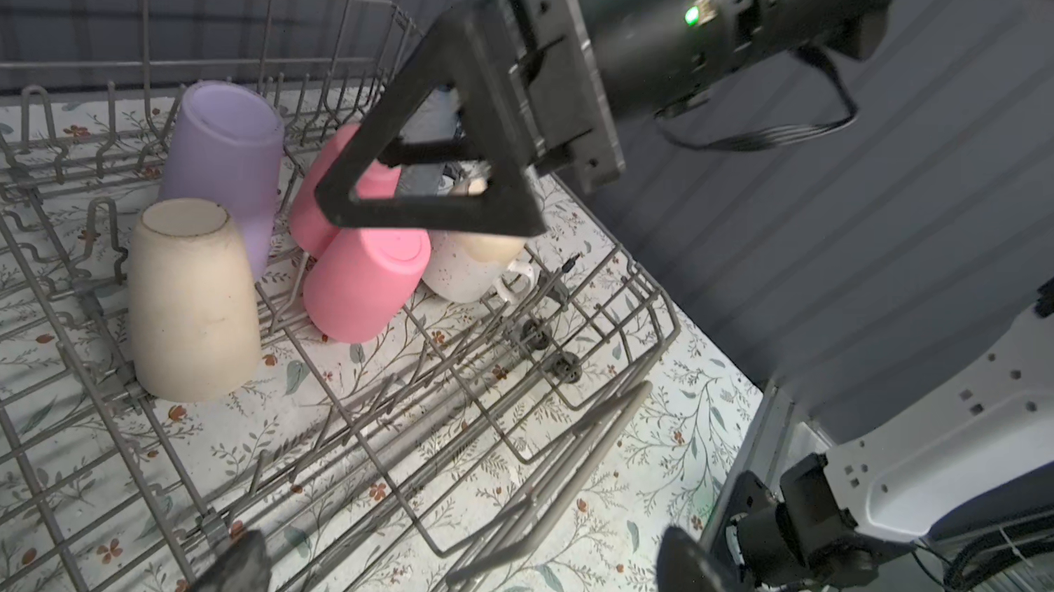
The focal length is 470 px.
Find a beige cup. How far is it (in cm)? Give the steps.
Position in the image: (192, 293)
Endpoints: (181, 198), (200, 400)
Size in pixels = √((200 − 181)² + (400 − 198)²) = 203 px
Real size ≈ 12.0 cm
Distance from the camera = focal length × real size ÷ size in pixels = 470 × 12.0 ÷ 203 = 27.8 cm
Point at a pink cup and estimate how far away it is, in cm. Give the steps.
Position in the image: (361, 281)
Endpoints: (327, 247), (404, 304)
Size in pixels = √((404 − 327)² + (304 − 247)²) = 96 px
Real size ≈ 7.1 cm
Distance from the camera = focal length × real size ÷ size in pixels = 470 × 7.1 ÷ 96 = 34.8 cm
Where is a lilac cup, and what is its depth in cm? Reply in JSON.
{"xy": [225, 153], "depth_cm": 28.9}
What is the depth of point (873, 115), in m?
0.56
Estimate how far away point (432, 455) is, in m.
0.42
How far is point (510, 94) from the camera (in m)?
0.14
